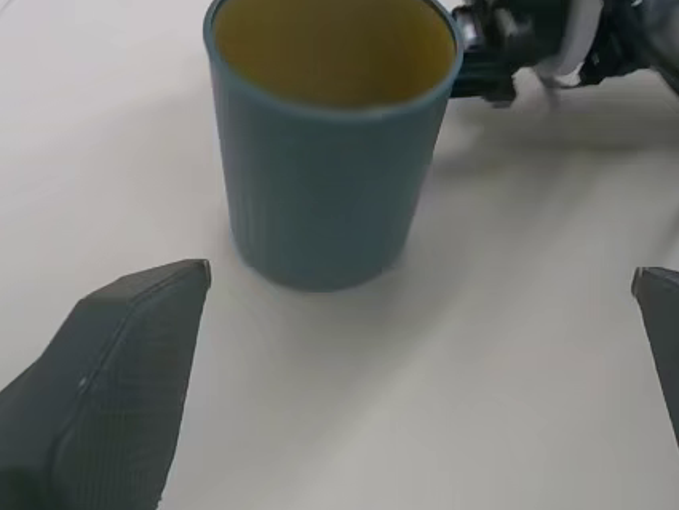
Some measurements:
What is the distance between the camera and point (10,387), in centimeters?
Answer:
Roughly 6.7 centimeters
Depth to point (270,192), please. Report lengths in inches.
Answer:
Roughly 8.5 inches
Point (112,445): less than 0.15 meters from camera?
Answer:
Yep
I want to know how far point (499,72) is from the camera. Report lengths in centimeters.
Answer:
Roughly 26.8 centimeters
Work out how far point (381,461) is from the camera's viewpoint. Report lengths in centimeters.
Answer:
Roughly 21.0 centimeters
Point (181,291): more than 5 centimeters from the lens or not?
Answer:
Yep
